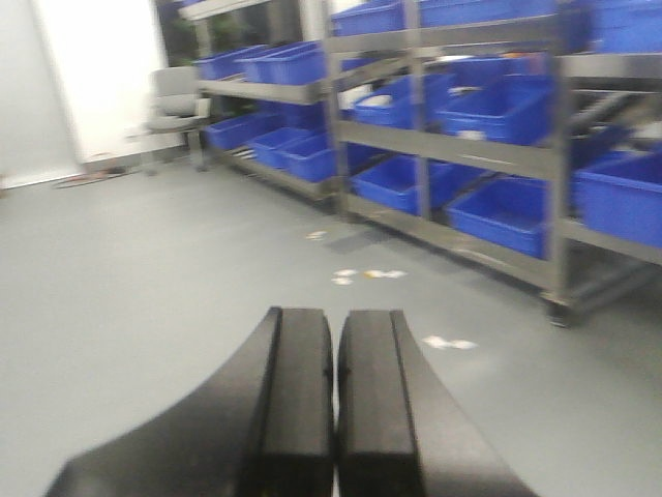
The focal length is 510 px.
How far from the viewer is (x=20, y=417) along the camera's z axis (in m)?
1.572

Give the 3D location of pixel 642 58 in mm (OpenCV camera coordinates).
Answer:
(806, -418, 1292)

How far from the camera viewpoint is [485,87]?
2.032m

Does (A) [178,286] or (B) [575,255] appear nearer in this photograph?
(B) [575,255]

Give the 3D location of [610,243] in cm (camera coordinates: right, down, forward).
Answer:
(84.2, 5.1, 150.0)

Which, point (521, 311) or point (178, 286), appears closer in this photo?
point (521, 311)

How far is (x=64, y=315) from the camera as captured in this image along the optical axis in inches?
85.78

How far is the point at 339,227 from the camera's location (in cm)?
280.4

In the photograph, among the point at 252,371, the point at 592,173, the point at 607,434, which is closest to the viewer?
the point at 252,371

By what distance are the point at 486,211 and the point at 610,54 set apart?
3.006 feet

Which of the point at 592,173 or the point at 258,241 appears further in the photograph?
the point at 258,241

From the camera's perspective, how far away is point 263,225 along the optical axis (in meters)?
2.976

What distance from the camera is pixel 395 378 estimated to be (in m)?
0.090

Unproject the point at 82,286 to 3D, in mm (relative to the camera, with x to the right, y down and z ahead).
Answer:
(-1117, 283, 2432)

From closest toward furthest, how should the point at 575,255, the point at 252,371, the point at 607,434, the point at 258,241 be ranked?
the point at 252,371 < the point at 607,434 < the point at 575,255 < the point at 258,241

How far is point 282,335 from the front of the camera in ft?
0.345

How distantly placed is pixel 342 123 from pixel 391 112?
0.393 metres

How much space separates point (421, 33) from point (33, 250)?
7.942ft

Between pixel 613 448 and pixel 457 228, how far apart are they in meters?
1.070

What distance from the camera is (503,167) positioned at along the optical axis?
5.890 ft

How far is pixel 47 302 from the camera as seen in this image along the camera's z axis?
90.77 inches

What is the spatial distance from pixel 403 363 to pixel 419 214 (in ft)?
7.602

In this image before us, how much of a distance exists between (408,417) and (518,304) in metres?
1.945
